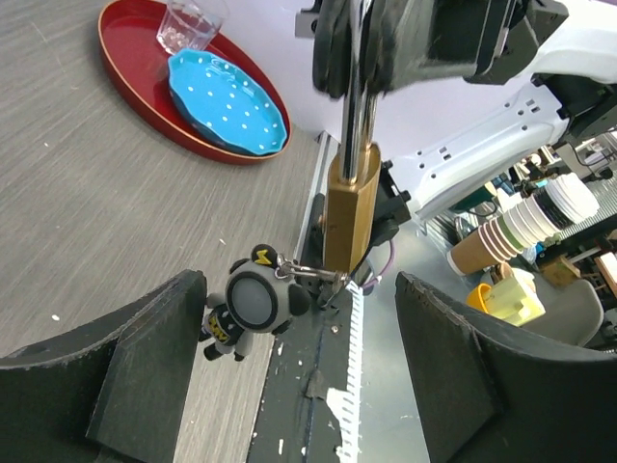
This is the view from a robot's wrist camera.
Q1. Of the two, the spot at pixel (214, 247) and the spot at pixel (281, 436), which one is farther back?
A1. the spot at pixel (214, 247)

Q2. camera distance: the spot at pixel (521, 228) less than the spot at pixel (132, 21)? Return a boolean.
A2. false

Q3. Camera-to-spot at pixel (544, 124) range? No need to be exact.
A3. 401 mm

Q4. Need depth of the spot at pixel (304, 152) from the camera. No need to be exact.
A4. 678 mm

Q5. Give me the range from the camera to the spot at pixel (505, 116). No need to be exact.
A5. 419 mm

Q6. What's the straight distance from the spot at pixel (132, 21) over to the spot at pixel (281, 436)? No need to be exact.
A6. 573 mm

